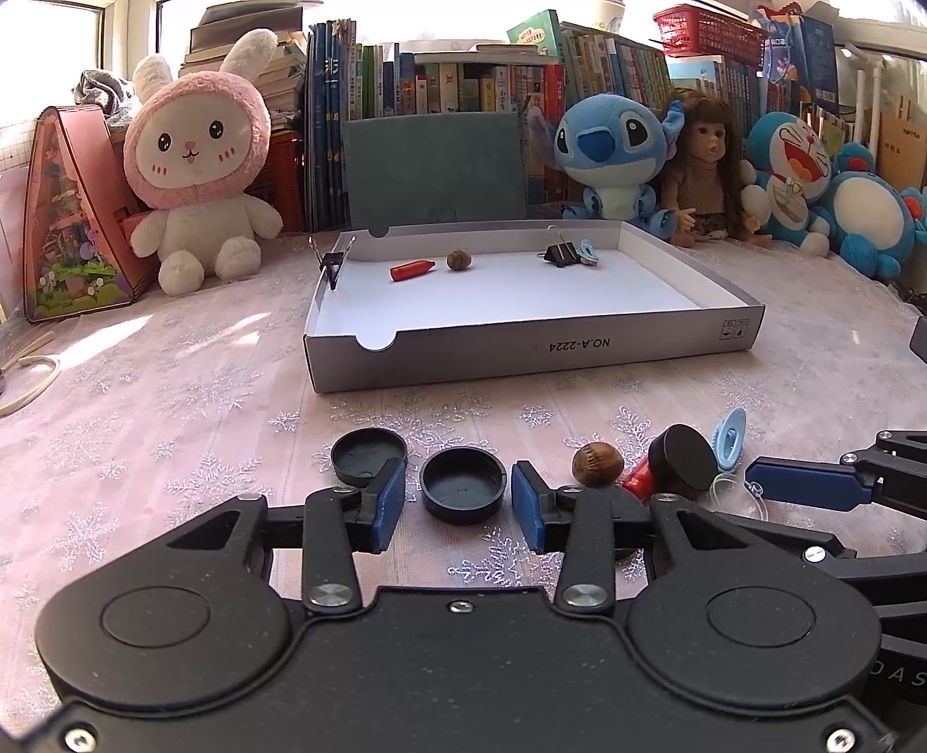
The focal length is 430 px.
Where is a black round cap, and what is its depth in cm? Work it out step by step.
Pixel: (462, 484)
Endpoints: (463, 446), (463, 525)
Size in pixels = 525 − 446 = 79 px
Real size ≈ 3.1 cm
Depth = focal length × real size / size in pixels = 430 × 3.1 / 79 = 16.9 cm
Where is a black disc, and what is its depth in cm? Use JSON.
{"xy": [684, 468], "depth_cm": 15.6}
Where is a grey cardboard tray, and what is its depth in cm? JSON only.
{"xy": [533, 351], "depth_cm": 23.5}
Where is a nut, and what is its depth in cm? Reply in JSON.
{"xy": [459, 259], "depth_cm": 37.9}
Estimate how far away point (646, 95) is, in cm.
57.8
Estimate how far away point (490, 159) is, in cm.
49.1
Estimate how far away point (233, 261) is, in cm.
38.4
